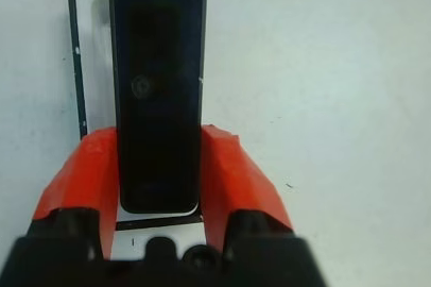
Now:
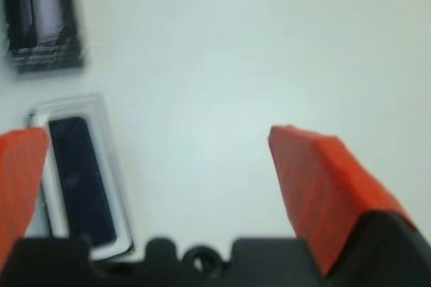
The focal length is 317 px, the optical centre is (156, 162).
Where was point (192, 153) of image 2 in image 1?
[316, 93]
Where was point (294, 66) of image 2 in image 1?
out of view
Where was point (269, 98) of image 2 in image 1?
out of view
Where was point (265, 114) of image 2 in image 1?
out of view
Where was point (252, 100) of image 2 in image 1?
out of view
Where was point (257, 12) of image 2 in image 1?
out of view
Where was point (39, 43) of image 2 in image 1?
out of view
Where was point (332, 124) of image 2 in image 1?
out of view
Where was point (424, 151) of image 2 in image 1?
out of view
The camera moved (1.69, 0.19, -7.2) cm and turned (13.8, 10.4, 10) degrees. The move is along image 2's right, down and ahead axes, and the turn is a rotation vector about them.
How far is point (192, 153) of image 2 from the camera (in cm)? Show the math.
Match in image 1: (316, 93)
Lens distortion: small
Corrected for the turn = (316, 93) rotated by (-13.8, -10.4, -10) degrees = (239, 153)
Shift in x = 239 − 192 = 47 px
Pixels from centre = 239 − 156 = 83 px
Depth = (focal length × move right − pixels from centre × move ahead) / shift = (317 × 1.69 − 83 × (-7.2)) / 47 = (535.73 − (-597.6)) / 47 = 1133.33 / 47 = 24.1 cm
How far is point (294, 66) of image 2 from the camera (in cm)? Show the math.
Match in image 1: out of view, so can't triangulate
Depth ≈ 28.1 cm
